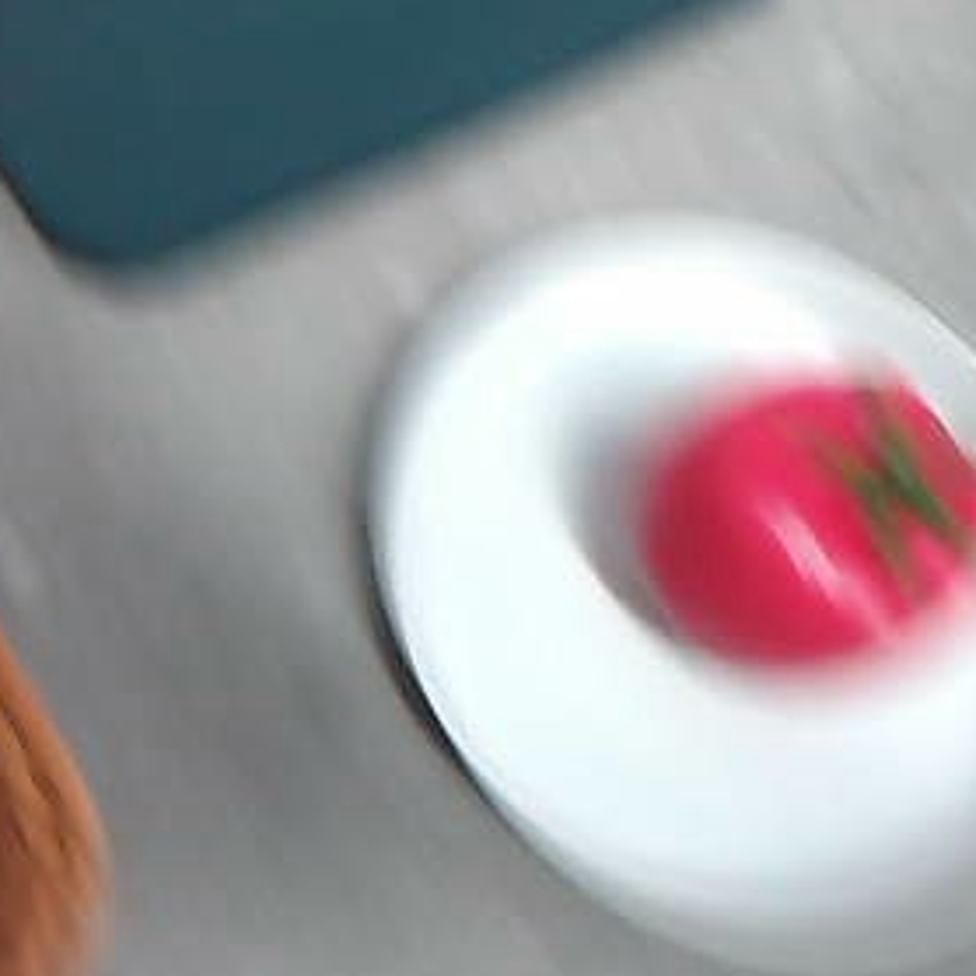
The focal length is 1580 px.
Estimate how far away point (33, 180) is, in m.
0.422
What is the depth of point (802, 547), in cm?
35.3
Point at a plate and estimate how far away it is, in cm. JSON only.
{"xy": [522, 585], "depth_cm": 39.1}
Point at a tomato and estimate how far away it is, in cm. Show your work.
Location: (816, 515)
Opposite edges: (669, 606), (953, 441)
Span in pixels = √((953 - 669)² + (606 - 441)²) = 328 px
True span ≈ 7.7 cm
Distance from the camera = focal length × true span / span in pixels = 1580 × 7.7 / 328 = 37.1 cm
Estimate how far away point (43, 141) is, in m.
0.430
